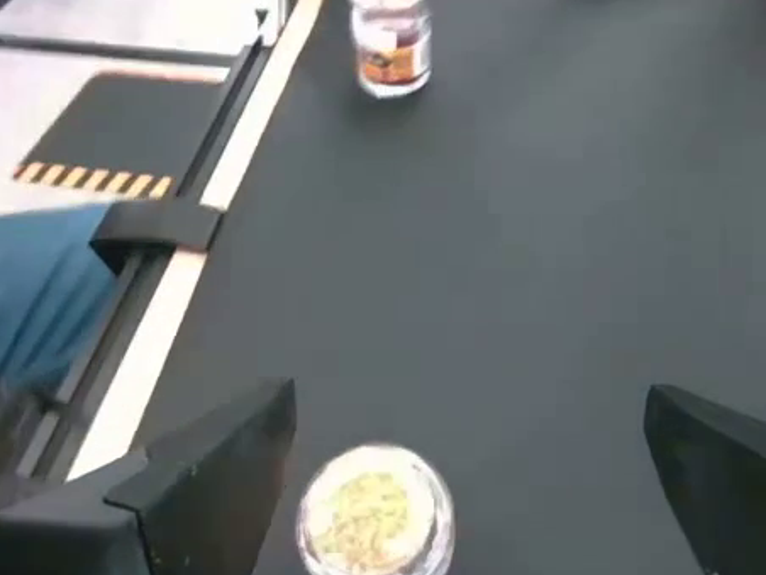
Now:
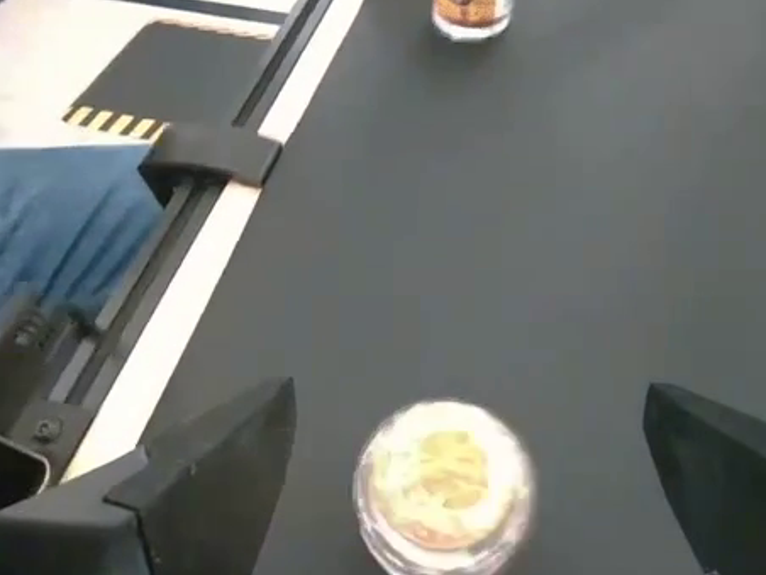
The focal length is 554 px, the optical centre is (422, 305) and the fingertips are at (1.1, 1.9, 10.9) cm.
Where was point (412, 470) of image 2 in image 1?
[342, 511]
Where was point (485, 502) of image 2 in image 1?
[406, 533]
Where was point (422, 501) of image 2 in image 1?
[352, 537]
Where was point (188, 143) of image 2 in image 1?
[134, 218]
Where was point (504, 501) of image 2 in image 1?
[423, 529]
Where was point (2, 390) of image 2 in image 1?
out of view
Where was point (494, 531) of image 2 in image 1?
[419, 556]
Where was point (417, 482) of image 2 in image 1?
[347, 521]
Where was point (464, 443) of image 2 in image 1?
[387, 482]
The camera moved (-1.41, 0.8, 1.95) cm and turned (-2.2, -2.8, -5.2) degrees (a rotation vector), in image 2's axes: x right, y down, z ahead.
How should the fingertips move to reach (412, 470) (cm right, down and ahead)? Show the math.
Same point in image 1: (342, 511)
Lens distortion: small
With the camera's turn undone = (342, 511) rotated by (2.2, 2.8, 5.2) degrees = (353, 479)
Parallax in x = 353 - 412 = -59 px
Pixels from centre = 353 - 422 = -69 px
Depth = (focal length · move right - pixels from centre · move ahead) / parallax = (554 · (-1.41) - (-69) · 1.95) / (-59) = (-781.14 - (-134.55)) / (-59) = -646.59 / (-59) = 11.0 cm
Right of the camera = (x - centre x) · depth / focal length = (412 - 422) · 11.0 / 554 = -0.2 cm
Down from the camera = (y - centre y) · depth / focal length = (470 - 305) · 11.0 / 554 = 3.3 cm
From the fingertips = (right, down, depth) - fingertips = (-0.2, 3.3, 11.0) - (1.1, 1.9, 10.9) = (-1.3, 1.4, 0.1) cm
Between the fingers? maybe
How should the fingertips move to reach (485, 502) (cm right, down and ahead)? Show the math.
Same point in image 1: (406, 533)
Lens distortion: small
With the camera's turn undone = (406, 533) rotated by (2.2, 2.8, 5.2) degrees = (414, 507)
Parallax in x = 414 - 485 = -71 px
Pixels from centre = 414 - 422 = -8 px
Depth = (focal length · move right - pixels from centre · move ahead) / parallax = (554 · (-1.41) - (-8) · 1.95) / (-71) = (-781.14 - (-15.6)) / (-71) = -765.54 / (-71) = 10.8 cm
Right of the camera = (x - centre x) · depth / focal length = (485 - 422) · 10.8 / 554 = 1.2 cm
Down from the camera = (y - centre y) · depth / focal length = (502 - 305) · 10.8 / 554 = 3.8 cm
From the fingertips = (right, down, depth) - fingertips = (1.2, 3.8, 10.8) - (1.1, 1.9, 10.9) = (0.1, 1.9, -0.1) cm
Between the fingers? no
